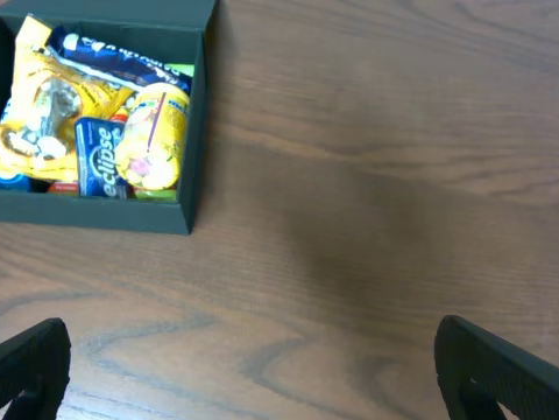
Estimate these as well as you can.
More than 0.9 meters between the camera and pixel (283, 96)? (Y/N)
N
